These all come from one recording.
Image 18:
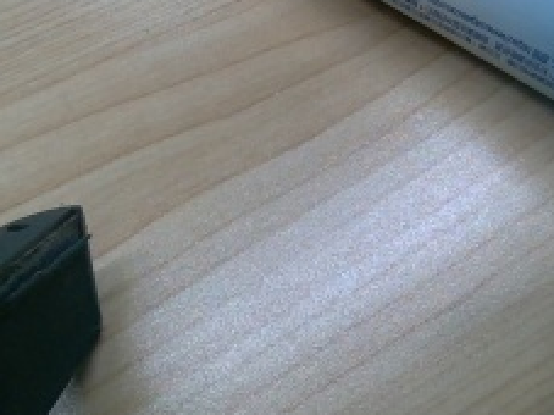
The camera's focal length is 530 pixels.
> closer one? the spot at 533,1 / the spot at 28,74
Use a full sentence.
The nearer to the camera, of the spot at 533,1 and the spot at 28,74, is the spot at 533,1.
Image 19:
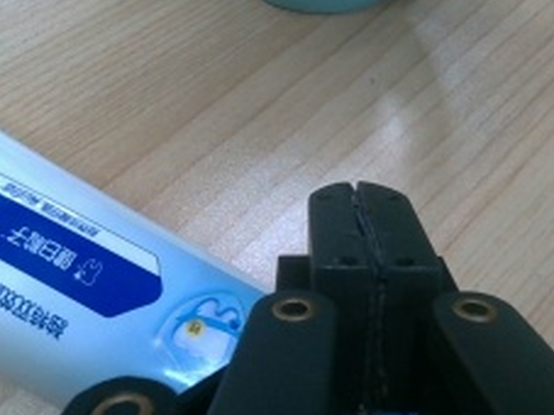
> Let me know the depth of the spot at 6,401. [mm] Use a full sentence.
Seen from the camera, the spot at 6,401 lies at a depth of 119 millimeters.
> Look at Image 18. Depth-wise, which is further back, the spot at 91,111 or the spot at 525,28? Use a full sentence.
As for the spot at 91,111 and the spot at 525,28, the farther away is the spot at 91,111.
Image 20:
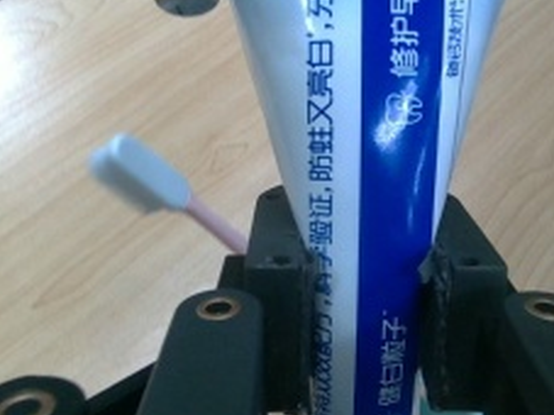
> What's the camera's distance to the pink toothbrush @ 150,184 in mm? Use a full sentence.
From the viewpoint of this photo, the pink toothbrush @ 150,184 is 152 millimeters away.
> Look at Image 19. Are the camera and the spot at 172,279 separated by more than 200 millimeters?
no
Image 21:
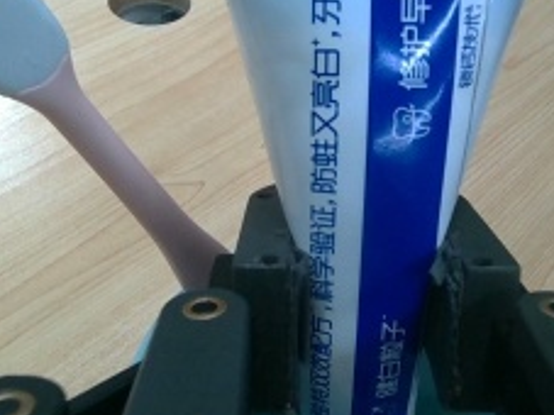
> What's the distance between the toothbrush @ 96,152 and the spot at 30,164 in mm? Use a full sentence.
The toothbrush @ 96,152 and the spot at 30,164 sit about 193 millimeters from each other.
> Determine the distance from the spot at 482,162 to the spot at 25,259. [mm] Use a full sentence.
The estimated distance from the spot at 25,259 to the spot at 482,162 is 226 millimeters.
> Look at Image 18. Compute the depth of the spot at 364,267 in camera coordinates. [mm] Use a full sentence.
The camera sees the spot at 364,267 at a depth of 102 millimeters.
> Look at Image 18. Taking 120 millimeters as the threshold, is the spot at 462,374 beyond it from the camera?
no
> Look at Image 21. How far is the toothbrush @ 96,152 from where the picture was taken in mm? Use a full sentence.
From the lens, the toothbrush @ 96,152 is about 84 millimeters away.
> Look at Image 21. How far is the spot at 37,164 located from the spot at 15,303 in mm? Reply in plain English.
Straight-line distance, the spot at 37,164 to the spot at 15,303: 73 millimeters.
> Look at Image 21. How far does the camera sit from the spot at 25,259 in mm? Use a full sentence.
From the look of it, the spot at 25,259 is 225 millimeters from the camera.
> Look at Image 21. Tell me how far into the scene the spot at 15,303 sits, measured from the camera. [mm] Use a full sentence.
The spot at 15,303 lies at roughly 213 millimeters from the camera.
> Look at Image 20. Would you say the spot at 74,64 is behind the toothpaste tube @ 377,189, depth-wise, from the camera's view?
yes
